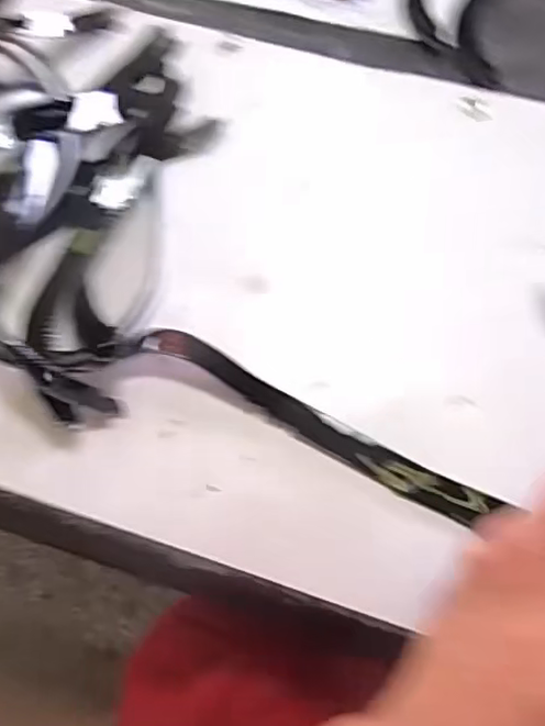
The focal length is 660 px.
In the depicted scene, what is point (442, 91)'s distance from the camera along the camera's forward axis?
427 mm

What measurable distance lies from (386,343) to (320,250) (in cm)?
6.7

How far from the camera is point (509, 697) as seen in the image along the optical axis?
24.3 centimetres

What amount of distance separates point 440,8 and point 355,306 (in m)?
0.226

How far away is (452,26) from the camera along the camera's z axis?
17.66 inches

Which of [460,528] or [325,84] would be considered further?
[325,84]

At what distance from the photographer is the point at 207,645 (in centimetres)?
43.6

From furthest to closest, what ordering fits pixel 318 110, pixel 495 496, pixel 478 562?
pixel 318 110
pixel 495 496
pixel 478 562

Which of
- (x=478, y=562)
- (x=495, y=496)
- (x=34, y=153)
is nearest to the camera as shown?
(x=478, y=562)

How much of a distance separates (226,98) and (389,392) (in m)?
0.206

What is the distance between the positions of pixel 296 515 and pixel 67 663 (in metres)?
0.847

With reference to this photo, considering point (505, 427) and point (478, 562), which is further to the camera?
point (505, 427)

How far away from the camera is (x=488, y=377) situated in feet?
1.176

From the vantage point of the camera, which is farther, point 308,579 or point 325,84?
point 325,84

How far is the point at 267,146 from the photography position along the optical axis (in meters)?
0.404

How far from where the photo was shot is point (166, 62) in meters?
0.411

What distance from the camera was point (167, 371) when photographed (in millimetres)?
360

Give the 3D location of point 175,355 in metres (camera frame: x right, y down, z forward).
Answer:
(-0.054, -0.004, 0.362)

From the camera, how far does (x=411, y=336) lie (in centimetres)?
37.1

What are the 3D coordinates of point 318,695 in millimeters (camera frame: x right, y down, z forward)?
(25, 195, 394)

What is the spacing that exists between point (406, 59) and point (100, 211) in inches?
8.84

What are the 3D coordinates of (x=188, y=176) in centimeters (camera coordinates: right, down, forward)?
(-5.0, -11.0, 38.7)

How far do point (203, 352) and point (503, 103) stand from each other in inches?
9.52
